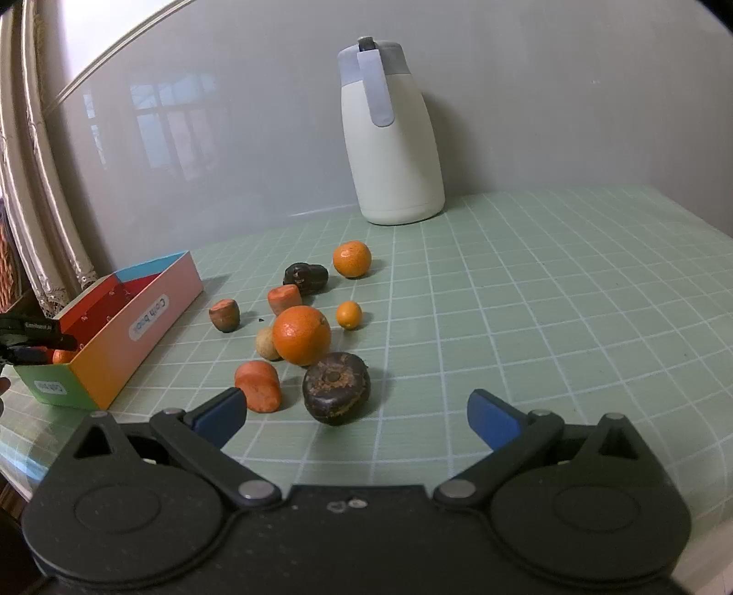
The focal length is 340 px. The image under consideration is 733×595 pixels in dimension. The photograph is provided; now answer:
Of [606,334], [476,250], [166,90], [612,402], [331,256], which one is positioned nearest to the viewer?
[612,402]

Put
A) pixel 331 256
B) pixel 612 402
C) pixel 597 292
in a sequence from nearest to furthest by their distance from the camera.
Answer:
pixel 612 402 < pixel 597 292 < pixel 331 256

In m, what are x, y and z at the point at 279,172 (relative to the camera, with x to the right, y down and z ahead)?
(-0.139, -0.249, 0.563)

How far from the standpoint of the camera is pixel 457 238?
1.237 ft

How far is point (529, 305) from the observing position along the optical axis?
0.779 ft

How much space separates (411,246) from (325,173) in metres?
0.26

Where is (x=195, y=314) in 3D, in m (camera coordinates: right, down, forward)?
(-0.186, 0.003, 0.362)

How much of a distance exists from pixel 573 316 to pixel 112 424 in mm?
265

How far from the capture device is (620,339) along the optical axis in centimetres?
17.9

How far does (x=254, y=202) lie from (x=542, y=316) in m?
0.54

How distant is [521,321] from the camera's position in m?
0.23

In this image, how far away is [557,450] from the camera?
7.5 cm

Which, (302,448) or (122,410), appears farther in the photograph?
(122,410)

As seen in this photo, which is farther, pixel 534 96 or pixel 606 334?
pixel 534 96

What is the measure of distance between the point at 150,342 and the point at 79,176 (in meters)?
0.70

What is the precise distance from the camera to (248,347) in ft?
0.92

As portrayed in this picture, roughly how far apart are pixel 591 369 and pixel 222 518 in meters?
0.20

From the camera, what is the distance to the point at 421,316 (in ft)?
0.86

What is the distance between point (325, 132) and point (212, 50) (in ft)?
0.94

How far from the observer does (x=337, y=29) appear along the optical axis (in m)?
0.41

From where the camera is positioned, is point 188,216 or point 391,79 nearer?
point 391,79

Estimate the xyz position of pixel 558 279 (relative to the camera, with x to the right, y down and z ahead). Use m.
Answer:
(0.174, -0.029, 0.259)

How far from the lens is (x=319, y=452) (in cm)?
17.0
